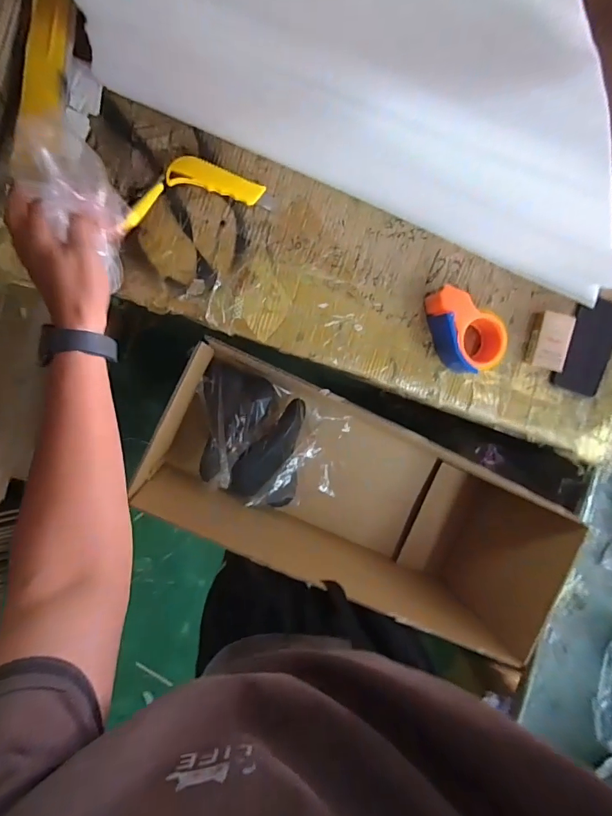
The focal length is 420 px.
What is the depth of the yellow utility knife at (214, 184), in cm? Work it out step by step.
Edge pixels: (166, 168), (266, 192)
Physical size across the view ≈ 14.4 cm
Apparent size = sqrt((266 - 166)^2 + (192 - 168)^2) = 103 px
Depth = focal length * physical size / apparent size = 420 * 14.4 / 103 = 58.7 cm
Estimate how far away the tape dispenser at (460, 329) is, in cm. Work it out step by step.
Edge pixels: (460, 289), (460, 374)
Physical size across the view ≈ 13.0 cm
Apparent size = 374 - 289 = 85 px
Depth = focal length * physical size / apparent size = 420 * 13.0 / 85 = 64.2 cm
